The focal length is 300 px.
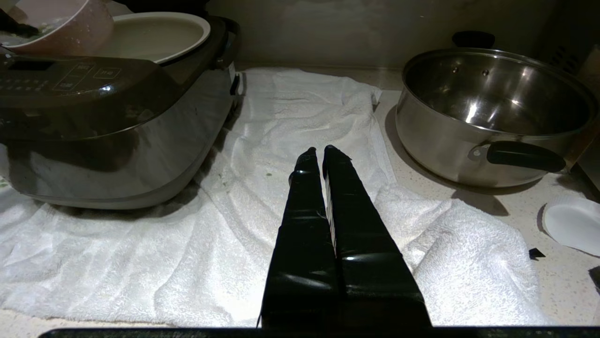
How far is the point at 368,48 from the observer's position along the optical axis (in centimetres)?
66.0

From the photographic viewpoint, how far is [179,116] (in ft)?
1.143

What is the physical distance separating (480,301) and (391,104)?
42.4 centimetres

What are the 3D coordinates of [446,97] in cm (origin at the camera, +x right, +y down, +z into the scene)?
(26.9, -13.5, 56.5)

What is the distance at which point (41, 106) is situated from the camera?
268 millimetres

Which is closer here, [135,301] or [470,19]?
[135,301]

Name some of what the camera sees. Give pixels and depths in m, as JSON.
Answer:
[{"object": "small white dish", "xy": [572, 223], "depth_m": 0.430}]

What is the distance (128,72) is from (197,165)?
0.484 feet

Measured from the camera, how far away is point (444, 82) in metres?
0.558

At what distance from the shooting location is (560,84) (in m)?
0.457

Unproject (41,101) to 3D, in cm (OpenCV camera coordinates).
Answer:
(-23.4, -6.1, 26.9)

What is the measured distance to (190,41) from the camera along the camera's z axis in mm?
506

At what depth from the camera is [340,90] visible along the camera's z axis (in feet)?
2.065

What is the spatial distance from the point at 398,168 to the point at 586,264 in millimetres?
265

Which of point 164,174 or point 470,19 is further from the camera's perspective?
point 470,19

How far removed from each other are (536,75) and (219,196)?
1.744ft

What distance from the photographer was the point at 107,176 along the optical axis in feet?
1.071

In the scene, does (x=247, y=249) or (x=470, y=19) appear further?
(x=470, y=19)
